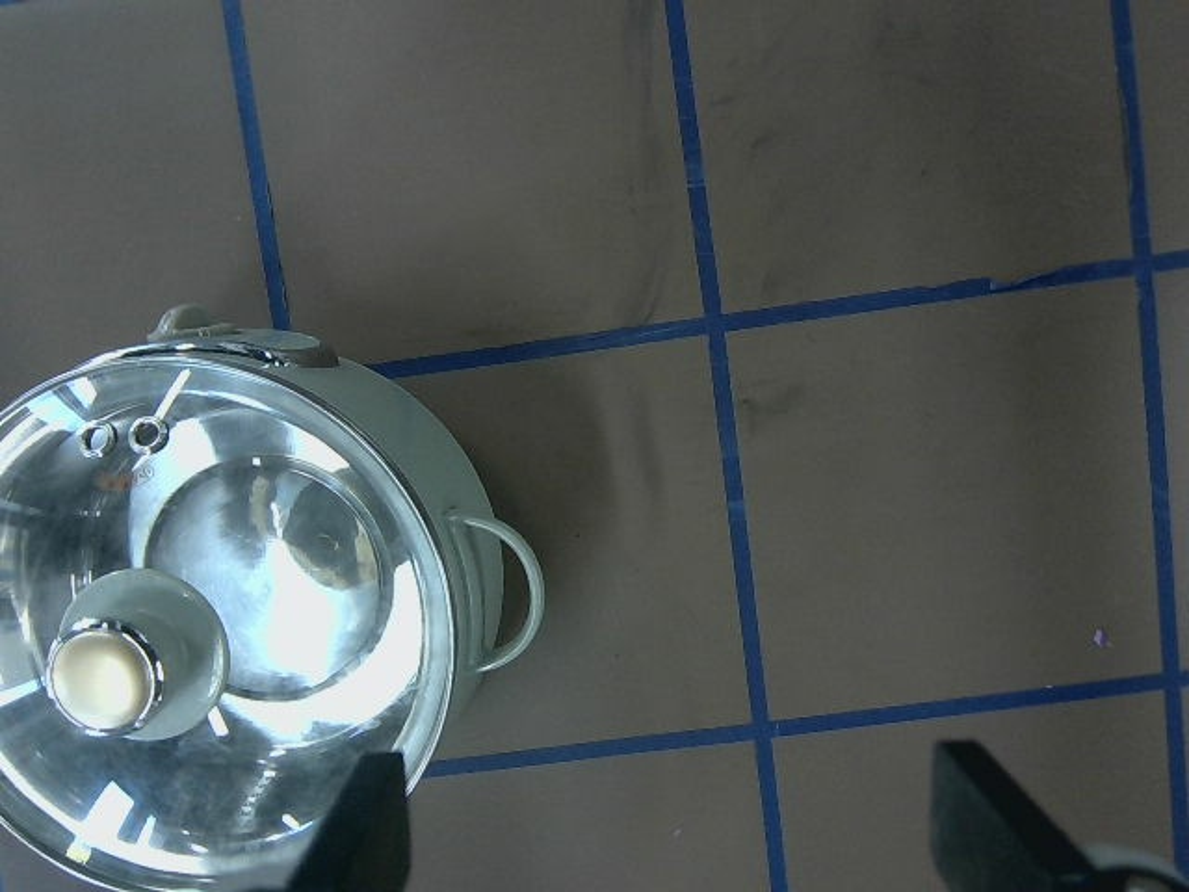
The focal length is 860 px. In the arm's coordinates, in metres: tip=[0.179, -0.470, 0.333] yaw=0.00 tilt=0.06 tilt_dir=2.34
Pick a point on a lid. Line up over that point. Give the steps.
Lid: pixel (179, 729)
Going straight down, the gripper lands at: (646, 518)
Offset right in the picture ≈ -0.183 m
Offset up in the picture ≈ -0.057 m
Picture right, in the arm's axes = (cos(yaw), sin(yaw)) = (cos(0.00), sin(0.00)) = (1.000, 0.000)
Picture up, in the arm's axes = (-sin(yaw), cos(yaw)) = (0.000, 1.000)
Move = offset right × picture right + offset up × picture up = -0.183 × (1.000, 0.000) + (-0.057) × (0.000, 1.000) = (-0.183, -0.057) m
Goal = tip + move = (0.179, -0.470) + (-0.183, -0.057) = (-0.004, -0.527) m
Distance to move = √((-0.183)² + (-0.057)²) = 0.192 m
Lined up before moving (within 0.02 m)? 0.192 ≥ 0.02, so no
